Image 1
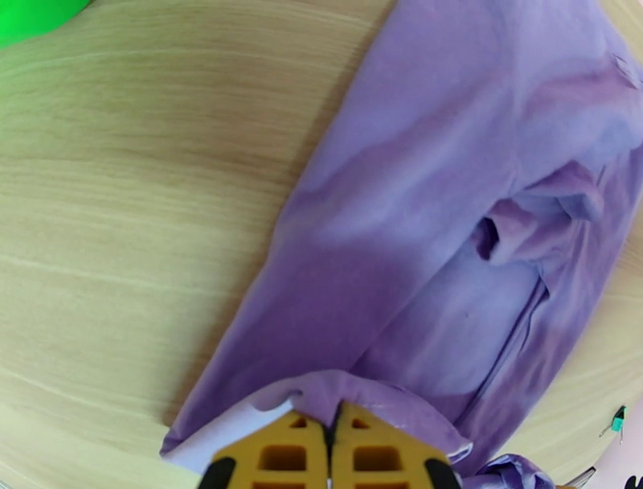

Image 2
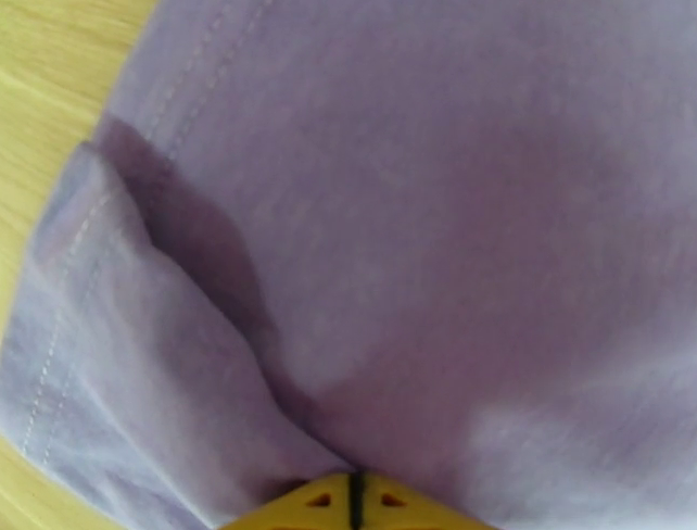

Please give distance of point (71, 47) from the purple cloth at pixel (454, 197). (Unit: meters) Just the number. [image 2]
0.085

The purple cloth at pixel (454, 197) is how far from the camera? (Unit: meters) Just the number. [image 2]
0.072

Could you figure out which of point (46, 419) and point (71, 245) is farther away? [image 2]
point (46, 419)

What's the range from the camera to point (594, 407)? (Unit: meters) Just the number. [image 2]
0.078

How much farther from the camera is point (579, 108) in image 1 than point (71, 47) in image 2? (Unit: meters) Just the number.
0.049

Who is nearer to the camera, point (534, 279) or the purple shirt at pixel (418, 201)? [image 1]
purple shirt at pixel (418, 201)

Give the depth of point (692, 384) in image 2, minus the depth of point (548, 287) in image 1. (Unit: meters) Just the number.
-0.100

